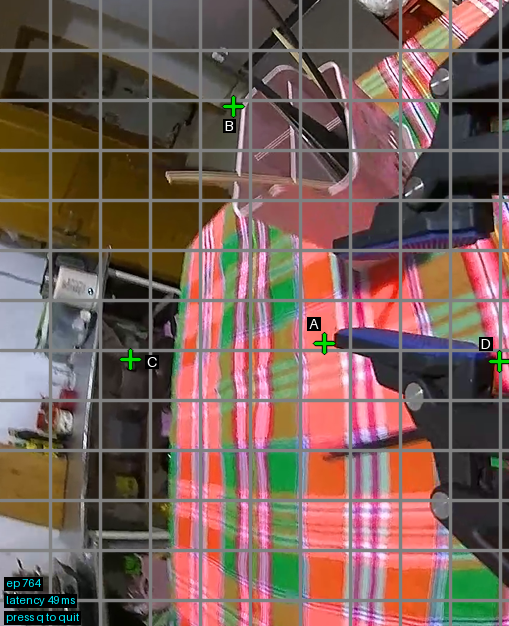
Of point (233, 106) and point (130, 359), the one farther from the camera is point (233, 106).
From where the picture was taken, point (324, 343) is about 13.8 inches away.
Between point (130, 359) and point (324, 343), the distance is 54.9 inches.
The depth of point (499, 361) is 8.2 inches.
